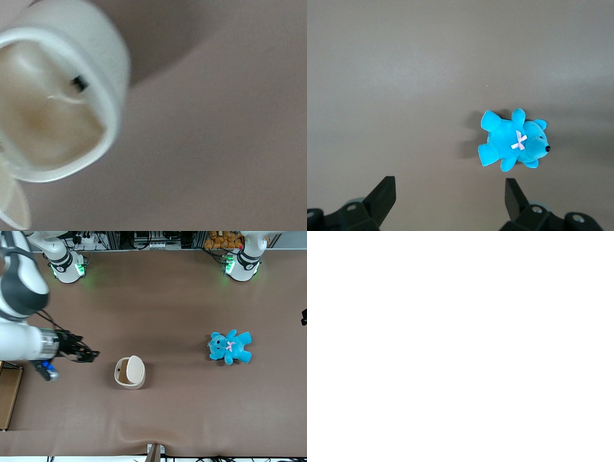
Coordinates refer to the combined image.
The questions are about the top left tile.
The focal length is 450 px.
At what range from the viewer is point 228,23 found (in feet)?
1.493

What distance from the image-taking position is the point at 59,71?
16.71 inches

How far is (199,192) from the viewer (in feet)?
1.845

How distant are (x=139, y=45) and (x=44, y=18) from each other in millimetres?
133

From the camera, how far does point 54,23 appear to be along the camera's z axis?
357mm

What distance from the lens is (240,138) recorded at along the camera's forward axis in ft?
1.703

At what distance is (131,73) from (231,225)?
248 millimetres

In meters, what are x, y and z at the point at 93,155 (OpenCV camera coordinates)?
(-0.052, 0.034, 0.382)

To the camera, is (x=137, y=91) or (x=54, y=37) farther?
(x=137, y=91)

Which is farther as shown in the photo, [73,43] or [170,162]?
[170,162]

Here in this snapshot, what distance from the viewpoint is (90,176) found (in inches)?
22.34

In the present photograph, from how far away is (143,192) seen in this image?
57.1 centimetres

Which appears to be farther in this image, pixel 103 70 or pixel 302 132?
pixel 302 132

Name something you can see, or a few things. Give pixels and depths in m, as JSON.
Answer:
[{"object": "trash can", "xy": [44, 94], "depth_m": 0.437}]

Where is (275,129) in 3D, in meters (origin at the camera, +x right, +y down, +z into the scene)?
(0.138, 0.016, 0.509)

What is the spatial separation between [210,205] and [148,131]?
13.4cm

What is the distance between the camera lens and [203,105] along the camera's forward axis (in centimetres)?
50.2

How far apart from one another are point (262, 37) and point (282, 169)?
168mm
